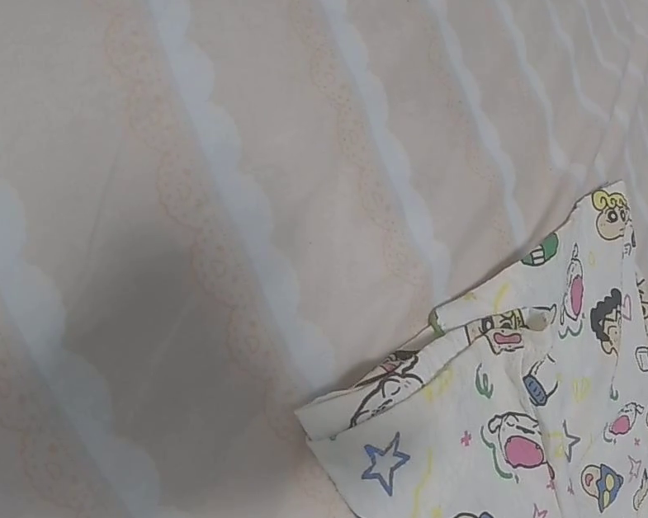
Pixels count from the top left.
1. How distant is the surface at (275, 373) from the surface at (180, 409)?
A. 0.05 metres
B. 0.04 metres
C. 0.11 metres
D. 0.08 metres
B. 0.04 metres
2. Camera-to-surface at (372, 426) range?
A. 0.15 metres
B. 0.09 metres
A. 0.15 metres
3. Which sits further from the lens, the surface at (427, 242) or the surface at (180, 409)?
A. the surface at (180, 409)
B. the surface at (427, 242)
B. the surface at (427, 242)
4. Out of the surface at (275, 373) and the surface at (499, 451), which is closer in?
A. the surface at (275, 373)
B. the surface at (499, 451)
A. the surface at (275, 373)
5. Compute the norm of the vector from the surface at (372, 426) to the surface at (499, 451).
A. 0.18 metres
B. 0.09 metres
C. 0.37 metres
B. 0.09 metres
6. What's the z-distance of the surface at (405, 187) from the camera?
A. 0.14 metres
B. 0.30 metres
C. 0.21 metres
C. 0.21 metres
